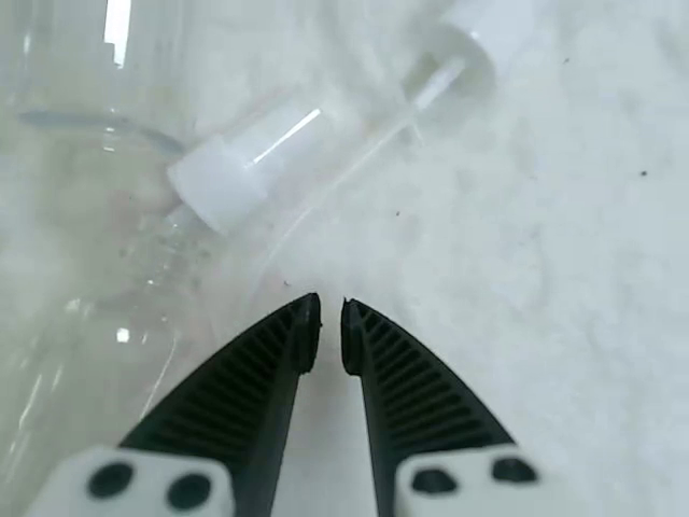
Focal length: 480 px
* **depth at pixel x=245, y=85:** 0.15 m.
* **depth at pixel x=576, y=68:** 0.14 m.
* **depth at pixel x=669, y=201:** 0.14 m.
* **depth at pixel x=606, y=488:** 0.13 m.
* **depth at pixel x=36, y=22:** 0.15 m.
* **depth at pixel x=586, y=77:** 0.14 m.
